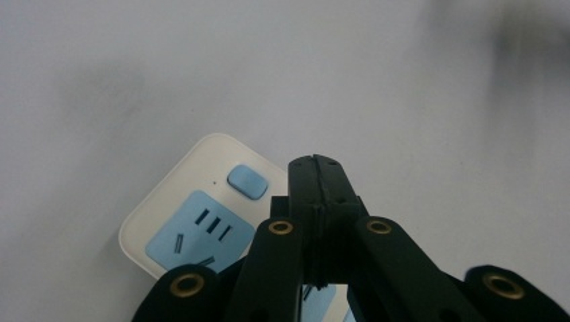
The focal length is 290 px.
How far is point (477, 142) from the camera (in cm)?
21.2
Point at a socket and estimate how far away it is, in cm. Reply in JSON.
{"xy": [205, 236], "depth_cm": 12.8}
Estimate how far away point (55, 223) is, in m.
0.15
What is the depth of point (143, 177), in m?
0.16
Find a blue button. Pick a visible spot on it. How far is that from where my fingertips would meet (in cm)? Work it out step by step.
Where the fingertips would meet: pixel (309, 180), depth ≈ 11.4 cm
Blue button: pixel (246, 180), depth ≈ 14.1 cm
Ahead = object depth - fingertip depth = 14.1 - 11.4 = 2.7 cm
Right of the fingertips ≈ -2.8 cm
Down from the fingertips ≈ 0.2 cm
Distance = √(ahead² + right² + down²) = √(2.7² + (-2.8)² + 0.2²) = 3.9 cm
